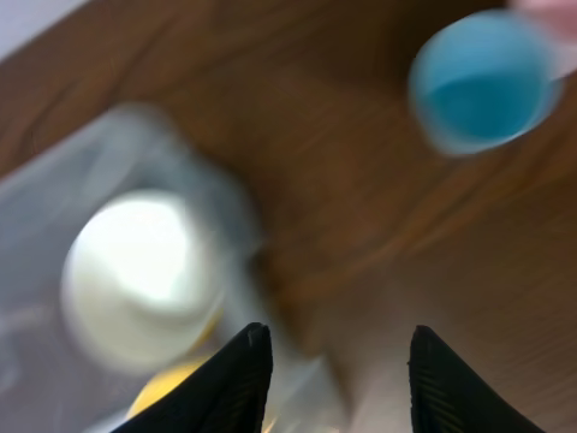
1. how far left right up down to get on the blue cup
right 0.093 meters / up 0.043 meters
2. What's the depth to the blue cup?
0.245 meters
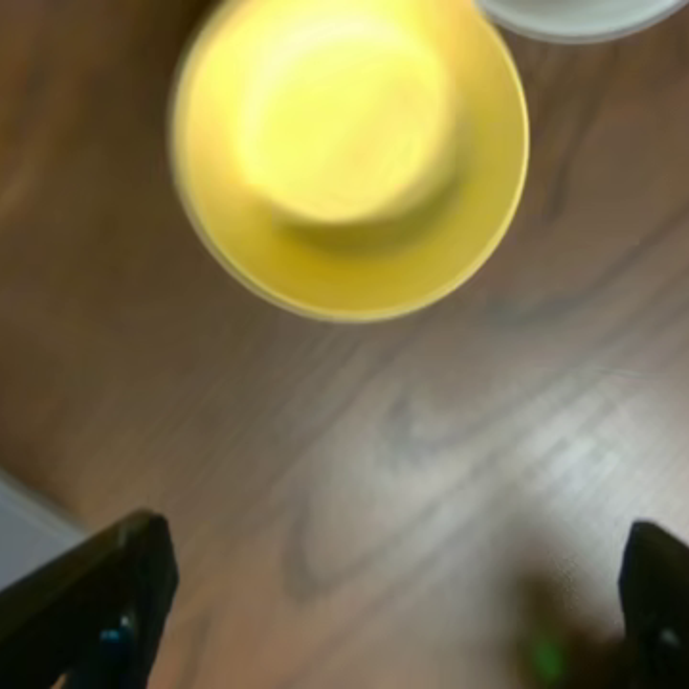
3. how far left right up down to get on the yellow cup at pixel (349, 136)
left 0.017 meters / up 0.043 meters
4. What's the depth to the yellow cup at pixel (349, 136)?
0.248 meters
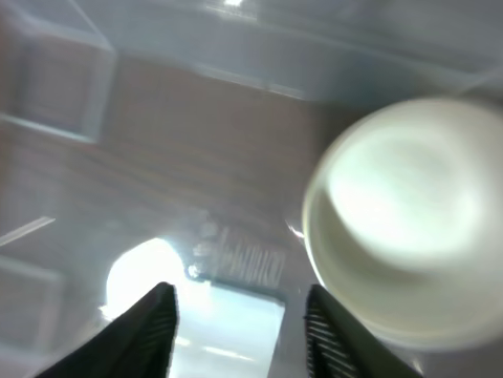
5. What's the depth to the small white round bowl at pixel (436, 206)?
0.210 meters
